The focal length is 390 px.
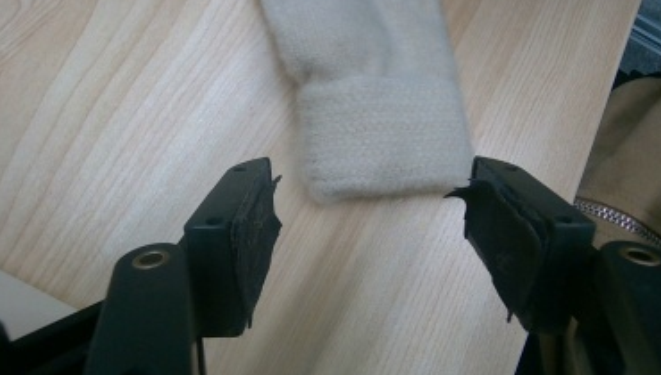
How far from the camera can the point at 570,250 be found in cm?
7.1

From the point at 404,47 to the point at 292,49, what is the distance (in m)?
0.052

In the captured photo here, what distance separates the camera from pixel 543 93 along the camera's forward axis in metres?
0.199

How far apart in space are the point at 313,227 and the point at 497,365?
0.098 m

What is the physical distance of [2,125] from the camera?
173 mm

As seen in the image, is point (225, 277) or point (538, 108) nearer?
point (225, 277)

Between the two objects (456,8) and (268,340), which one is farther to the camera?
(456,8)

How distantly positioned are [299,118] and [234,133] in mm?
32

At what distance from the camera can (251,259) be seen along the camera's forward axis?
0.087 meters

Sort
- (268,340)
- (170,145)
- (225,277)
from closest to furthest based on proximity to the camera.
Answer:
(225,277)
(268,340)
(170,145)

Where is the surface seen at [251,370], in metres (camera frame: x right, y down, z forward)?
(-0.031, 0.072, 0.151)

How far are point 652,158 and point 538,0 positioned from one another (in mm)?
109

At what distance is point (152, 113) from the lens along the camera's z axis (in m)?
0.179

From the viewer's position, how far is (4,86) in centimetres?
17.8

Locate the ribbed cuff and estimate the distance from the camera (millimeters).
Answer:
[374,115], 168 millimeters

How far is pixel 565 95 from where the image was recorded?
0.655 feet

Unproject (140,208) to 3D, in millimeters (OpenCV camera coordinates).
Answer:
(-80, 9, 166)

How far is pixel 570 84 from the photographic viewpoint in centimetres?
20.2
